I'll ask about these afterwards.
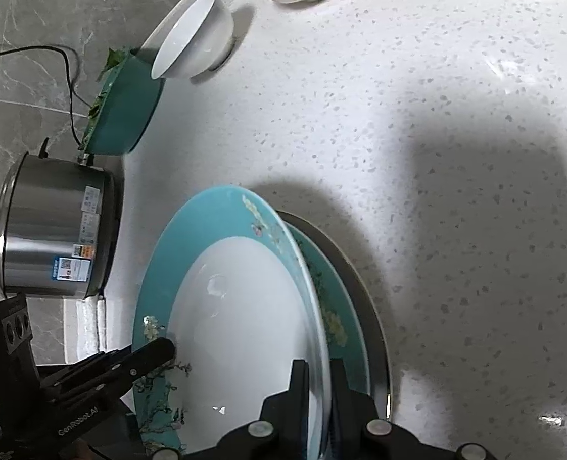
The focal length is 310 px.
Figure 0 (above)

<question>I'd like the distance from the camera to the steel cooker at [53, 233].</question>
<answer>35.5 cm</answer>
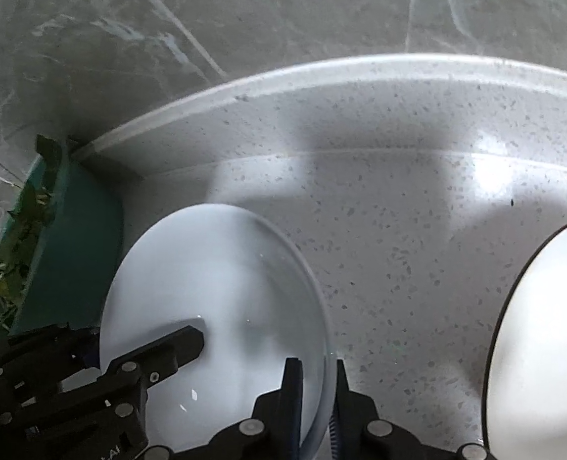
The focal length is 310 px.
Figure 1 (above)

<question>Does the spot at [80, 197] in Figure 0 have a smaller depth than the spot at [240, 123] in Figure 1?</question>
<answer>no</answer>
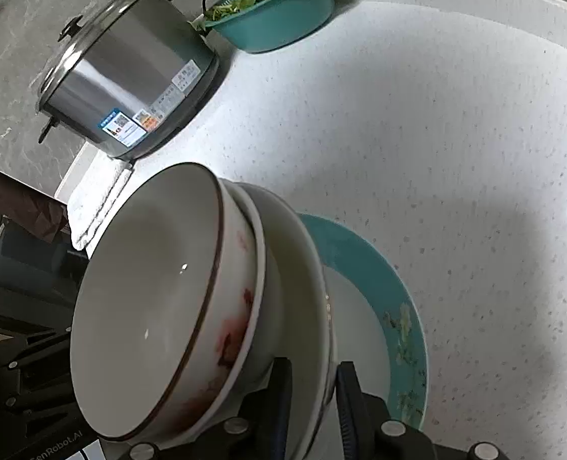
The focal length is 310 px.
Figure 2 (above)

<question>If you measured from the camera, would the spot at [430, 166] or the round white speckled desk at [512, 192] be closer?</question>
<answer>the round white speckled desk at [512, 192]</answer>
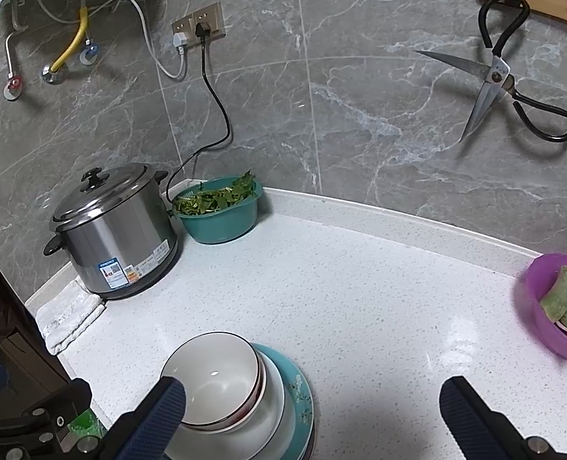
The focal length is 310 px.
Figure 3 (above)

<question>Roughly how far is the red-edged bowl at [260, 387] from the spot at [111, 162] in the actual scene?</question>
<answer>66.5 cm</answer>
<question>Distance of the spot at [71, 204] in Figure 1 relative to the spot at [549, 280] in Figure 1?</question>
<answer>28.2 cm</answer>
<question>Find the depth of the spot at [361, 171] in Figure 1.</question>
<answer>16.3 cm</answer>
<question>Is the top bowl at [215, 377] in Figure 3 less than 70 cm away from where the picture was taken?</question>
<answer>yes</answer>
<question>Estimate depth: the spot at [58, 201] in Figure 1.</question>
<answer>16.2 cm</answer>
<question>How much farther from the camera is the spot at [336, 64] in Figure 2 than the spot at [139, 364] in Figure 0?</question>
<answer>9.4 cm</answer>
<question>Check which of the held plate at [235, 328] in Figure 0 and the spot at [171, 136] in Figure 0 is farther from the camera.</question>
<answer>the spot at [171, 136] in Figure 0</answer>
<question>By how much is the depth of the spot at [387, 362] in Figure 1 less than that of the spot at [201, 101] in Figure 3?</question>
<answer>55.7 cm</answer>
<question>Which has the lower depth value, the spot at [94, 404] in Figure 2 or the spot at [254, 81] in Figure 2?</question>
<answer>the spot at [94, 404] in Figure 2</answer>
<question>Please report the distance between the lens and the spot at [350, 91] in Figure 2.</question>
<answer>25.7 cm</answer>
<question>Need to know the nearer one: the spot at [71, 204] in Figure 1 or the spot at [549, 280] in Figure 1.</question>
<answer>the spot at [549, 280] in Figure 1</answer>
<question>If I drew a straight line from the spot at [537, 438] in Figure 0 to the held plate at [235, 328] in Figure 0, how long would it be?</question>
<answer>16.4 cm</answer>
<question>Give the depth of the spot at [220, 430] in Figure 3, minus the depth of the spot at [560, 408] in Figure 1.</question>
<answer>15.0 cm</answer>
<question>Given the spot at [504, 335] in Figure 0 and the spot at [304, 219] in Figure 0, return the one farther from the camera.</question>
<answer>the spot at [304, 219] in Figure 0</answer>
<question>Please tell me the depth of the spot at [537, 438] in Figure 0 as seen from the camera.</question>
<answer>6.6 cm</answer>
